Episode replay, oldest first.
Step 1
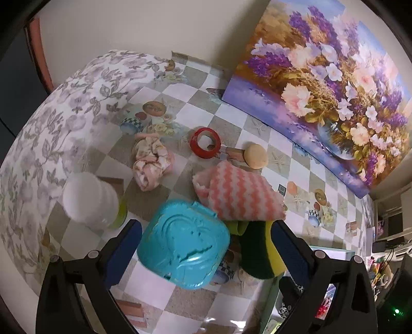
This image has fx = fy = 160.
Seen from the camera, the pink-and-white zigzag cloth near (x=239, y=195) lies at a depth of 18.6 centimeters.
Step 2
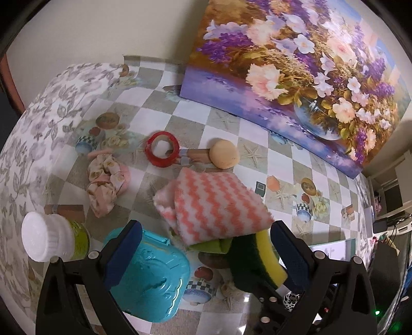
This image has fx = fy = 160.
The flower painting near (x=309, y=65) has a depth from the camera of 19.2 centimeters.
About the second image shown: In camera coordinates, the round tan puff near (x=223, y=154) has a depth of 25.6 centimeters.
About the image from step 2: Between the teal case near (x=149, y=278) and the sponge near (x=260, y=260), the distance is 11.3 centimeters.
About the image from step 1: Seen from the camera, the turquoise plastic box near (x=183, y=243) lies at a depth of 13.9 centimeters.
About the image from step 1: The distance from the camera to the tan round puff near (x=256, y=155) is 28.8 centimeters.
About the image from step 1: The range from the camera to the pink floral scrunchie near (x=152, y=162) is 22.8 centimeters.
